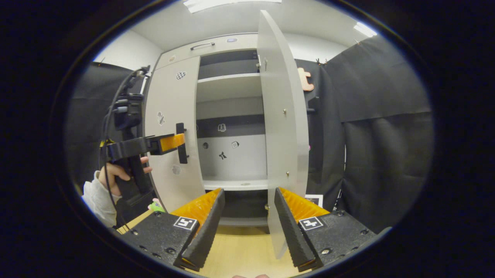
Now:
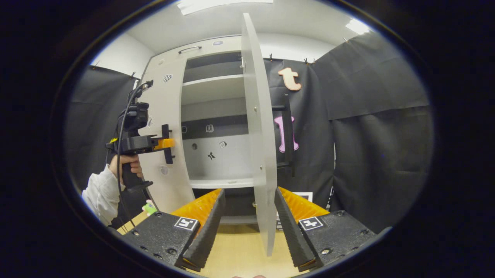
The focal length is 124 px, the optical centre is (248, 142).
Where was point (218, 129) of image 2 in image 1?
[230, 129]
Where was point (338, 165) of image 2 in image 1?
[348, 167]
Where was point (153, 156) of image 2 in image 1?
[164, 155]
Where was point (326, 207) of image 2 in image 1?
[332, 209]
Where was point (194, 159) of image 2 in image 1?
[206, 159]
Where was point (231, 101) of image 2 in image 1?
[245, 100]
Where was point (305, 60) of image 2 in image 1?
[317, 60]
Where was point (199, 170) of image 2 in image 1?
[210, 170]
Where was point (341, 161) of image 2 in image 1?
[351, 164]
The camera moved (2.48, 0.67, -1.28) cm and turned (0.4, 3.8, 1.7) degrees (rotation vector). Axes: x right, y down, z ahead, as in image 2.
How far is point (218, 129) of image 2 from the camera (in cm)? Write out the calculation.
Same point in image 1: (230, 129)
Lens distortion: small
Corrected for the turn = (230, 129) rotated by (-0.4, -3.8, -1.7) degrees = (221, 130)
Shift in x = 221 - 218 = 3 px, too small to triangulate
Depth by eye: about 63.9 cm
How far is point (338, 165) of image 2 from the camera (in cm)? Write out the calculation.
Same point in image 1: (348, 167)
Lens distortion: too large to triangulate
Depth by eye: about 79.4 cm
